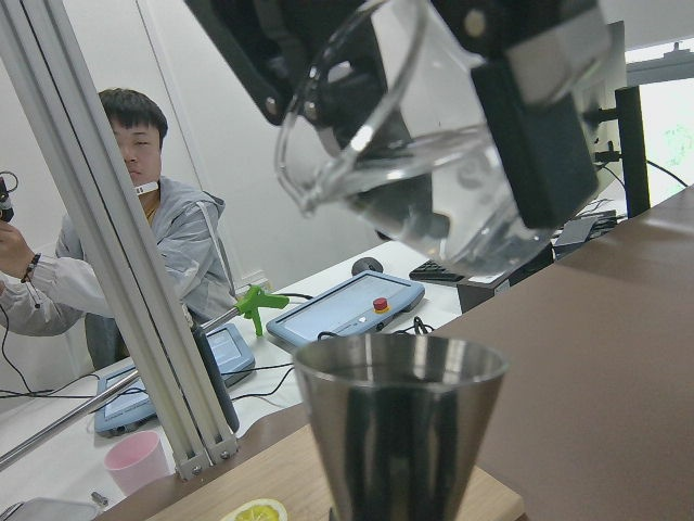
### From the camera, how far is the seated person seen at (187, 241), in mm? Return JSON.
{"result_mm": 1249}

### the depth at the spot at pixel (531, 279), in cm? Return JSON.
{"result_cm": 81.6}

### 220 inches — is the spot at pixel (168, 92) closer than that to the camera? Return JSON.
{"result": true}

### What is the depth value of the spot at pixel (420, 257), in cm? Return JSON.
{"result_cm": 131.7}

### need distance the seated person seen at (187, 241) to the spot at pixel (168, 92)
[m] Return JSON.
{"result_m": 1.355}

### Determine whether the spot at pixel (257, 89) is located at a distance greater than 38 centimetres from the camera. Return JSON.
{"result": false}

